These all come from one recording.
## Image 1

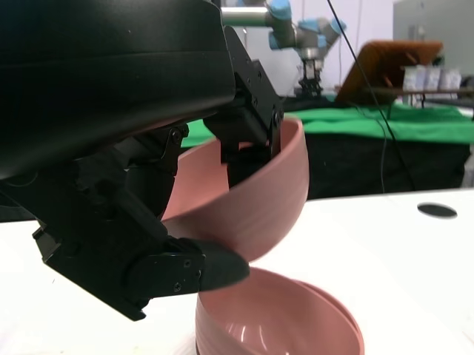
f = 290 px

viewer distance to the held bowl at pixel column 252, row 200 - 0.132m
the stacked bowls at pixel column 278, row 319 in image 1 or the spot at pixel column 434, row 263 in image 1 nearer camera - The stacked bowls at pixel column 278, row 319 in image 1
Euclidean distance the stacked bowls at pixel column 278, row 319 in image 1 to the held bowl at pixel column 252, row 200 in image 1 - 0.163m
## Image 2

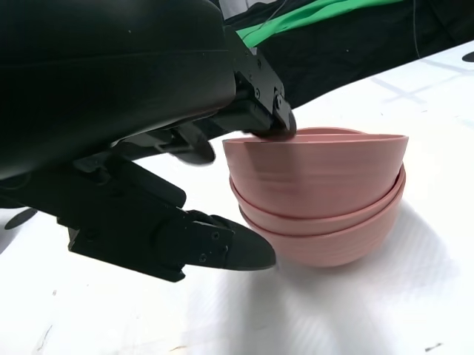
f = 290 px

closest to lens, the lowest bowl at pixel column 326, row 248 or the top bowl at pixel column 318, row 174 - The top bowl
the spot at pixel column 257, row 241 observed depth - 0.132m
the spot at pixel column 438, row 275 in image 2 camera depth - 0.183m
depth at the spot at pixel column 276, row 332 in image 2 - 0.187m
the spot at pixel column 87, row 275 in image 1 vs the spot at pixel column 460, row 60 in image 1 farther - The spot at pixel column 460, row 60 in image 1
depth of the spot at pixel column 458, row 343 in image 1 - 0.256m
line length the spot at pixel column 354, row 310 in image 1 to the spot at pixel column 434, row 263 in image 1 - 0.145m
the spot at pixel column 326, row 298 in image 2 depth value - 0.195m
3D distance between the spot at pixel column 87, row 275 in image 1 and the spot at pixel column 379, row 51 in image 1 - 1.017m
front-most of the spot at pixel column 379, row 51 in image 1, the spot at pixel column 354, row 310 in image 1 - The spot at pixel column 354, row 310 in image 1
